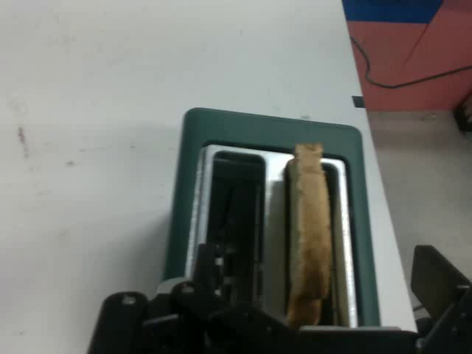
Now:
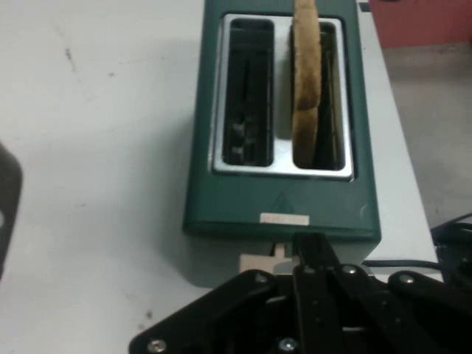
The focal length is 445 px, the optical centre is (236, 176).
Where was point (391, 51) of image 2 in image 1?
[375, 114]
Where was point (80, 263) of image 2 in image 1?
out of view
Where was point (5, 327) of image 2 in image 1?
out of view
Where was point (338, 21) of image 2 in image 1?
[341, 162]
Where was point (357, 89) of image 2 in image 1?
[365, 257]
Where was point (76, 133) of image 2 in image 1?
[19, 237]
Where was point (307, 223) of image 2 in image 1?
out of view
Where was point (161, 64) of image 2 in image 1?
[130, 154]
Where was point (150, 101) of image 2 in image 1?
[113, 200]
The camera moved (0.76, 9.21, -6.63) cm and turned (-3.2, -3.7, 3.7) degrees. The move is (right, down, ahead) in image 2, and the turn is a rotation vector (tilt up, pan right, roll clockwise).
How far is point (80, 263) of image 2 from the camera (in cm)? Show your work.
Same point in image 1: out of view, so can't triangulate
Depth by eye ≈ 42.8 cm
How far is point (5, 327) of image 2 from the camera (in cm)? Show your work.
Same point in image 1: out of view, so can't triangulate
Depth by eye ≈ 40.0 cm
